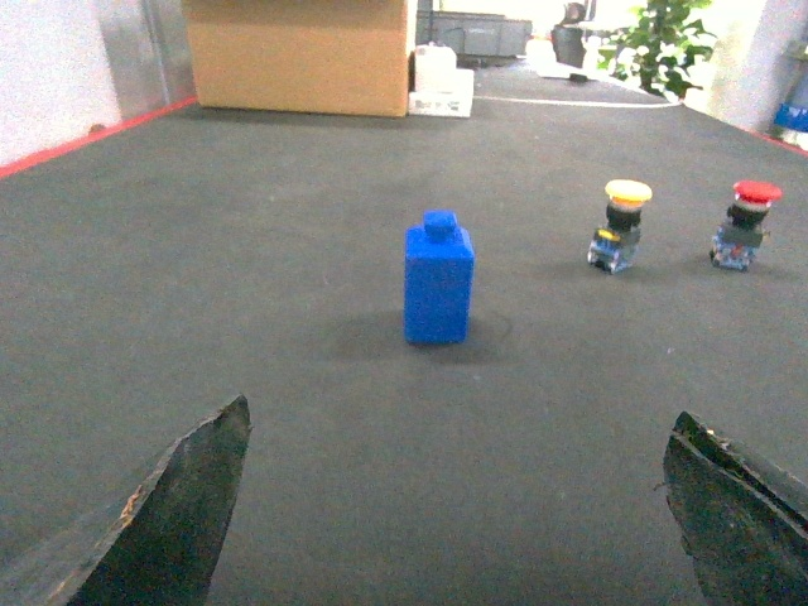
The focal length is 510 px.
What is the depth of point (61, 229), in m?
0.538
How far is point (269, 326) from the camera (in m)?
0.392
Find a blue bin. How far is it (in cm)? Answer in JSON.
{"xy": [438, 255], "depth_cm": 34.1}
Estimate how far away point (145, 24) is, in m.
1.068
